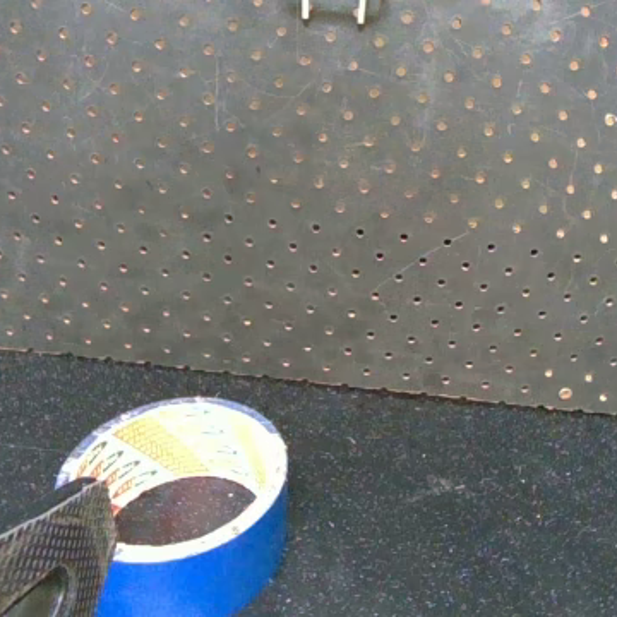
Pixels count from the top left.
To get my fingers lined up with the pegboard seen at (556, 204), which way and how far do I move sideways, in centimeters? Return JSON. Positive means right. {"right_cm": 10.0}
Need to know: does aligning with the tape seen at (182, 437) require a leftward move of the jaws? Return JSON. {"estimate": true}
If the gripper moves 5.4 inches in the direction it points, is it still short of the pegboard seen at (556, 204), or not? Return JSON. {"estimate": true}
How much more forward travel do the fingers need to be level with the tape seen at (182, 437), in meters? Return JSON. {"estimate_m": 0.135}
